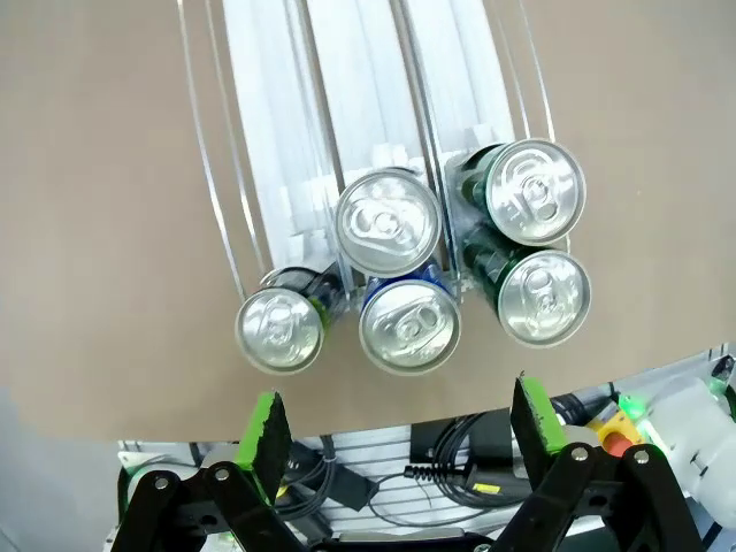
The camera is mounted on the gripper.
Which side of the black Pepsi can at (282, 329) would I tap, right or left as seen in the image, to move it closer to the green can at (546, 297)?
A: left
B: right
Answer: A
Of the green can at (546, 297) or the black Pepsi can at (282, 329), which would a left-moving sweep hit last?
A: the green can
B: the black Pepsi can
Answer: B
